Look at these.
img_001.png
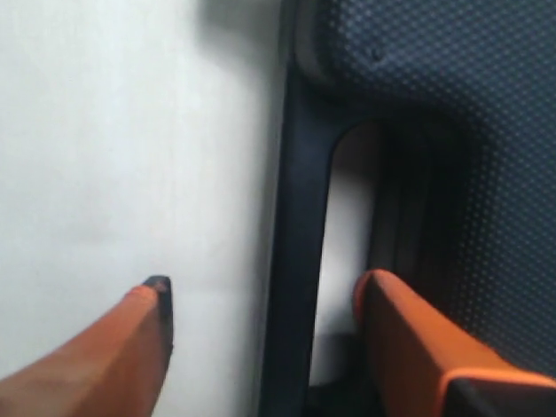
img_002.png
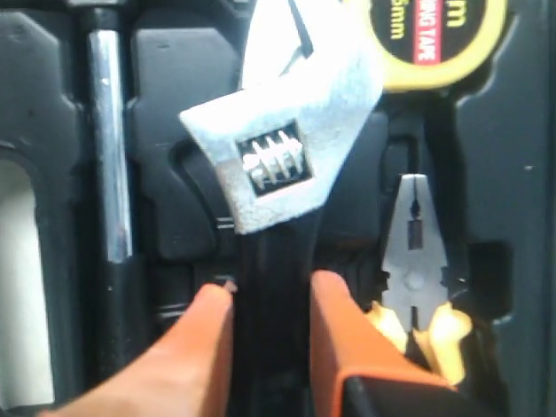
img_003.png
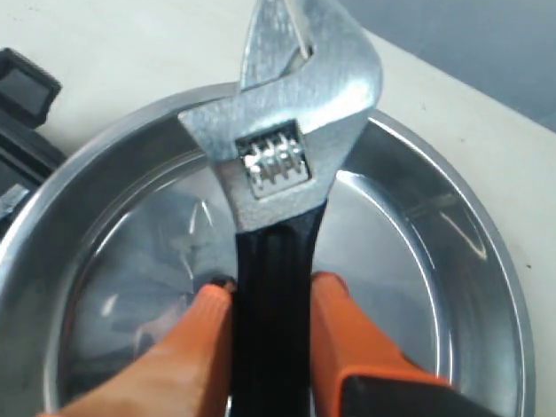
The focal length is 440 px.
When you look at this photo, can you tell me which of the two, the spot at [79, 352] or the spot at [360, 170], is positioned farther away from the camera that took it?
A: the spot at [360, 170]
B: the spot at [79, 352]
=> A
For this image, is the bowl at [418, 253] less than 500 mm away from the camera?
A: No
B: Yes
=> B
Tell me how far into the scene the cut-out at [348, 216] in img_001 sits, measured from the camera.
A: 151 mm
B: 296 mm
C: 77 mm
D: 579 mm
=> A
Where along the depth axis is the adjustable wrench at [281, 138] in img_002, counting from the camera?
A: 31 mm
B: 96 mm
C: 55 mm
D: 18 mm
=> B
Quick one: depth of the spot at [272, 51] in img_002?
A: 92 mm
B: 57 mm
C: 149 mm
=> A
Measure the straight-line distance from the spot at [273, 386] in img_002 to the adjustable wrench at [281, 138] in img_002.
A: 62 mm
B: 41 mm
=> A
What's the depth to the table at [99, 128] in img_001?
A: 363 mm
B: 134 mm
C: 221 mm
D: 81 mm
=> B
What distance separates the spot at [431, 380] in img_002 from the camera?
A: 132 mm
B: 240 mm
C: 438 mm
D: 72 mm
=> D
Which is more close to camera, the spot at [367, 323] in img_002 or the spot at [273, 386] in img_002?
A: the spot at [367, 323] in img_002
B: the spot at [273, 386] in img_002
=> A
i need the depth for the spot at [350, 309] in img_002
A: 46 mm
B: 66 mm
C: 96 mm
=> C
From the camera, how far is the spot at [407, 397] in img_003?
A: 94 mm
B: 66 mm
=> B
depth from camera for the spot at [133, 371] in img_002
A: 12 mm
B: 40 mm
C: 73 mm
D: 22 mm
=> C
